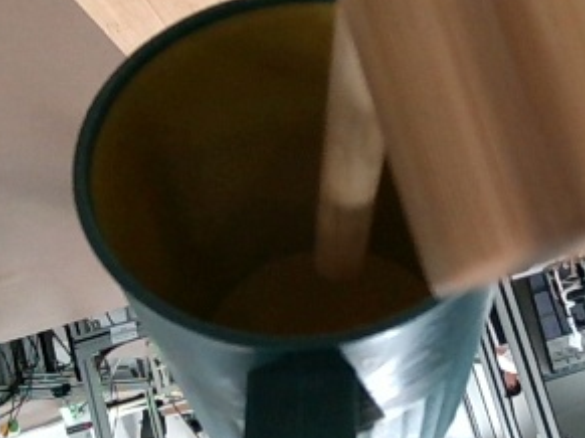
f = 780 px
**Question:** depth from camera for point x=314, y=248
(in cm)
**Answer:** Approximately 21.7 cm.

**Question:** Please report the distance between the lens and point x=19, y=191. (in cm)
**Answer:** 87.8 cm from the camera.

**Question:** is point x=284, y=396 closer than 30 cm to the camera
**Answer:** Yes.

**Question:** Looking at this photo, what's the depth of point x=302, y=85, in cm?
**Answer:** About 17.5 cm.

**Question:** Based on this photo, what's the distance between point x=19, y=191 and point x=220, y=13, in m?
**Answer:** I get 0.772 m.

